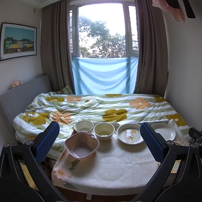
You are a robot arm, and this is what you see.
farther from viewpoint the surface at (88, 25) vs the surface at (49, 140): the surface at (88, 25)
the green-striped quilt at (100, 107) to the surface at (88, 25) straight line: 57.1 in
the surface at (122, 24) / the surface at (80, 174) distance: 77.7 in
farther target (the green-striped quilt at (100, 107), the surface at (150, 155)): the green-striped quilt at (100, 107)
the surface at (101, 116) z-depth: 40.1 in
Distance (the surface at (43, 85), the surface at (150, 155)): 65.2 in
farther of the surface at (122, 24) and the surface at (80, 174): the surface at (122, 24)
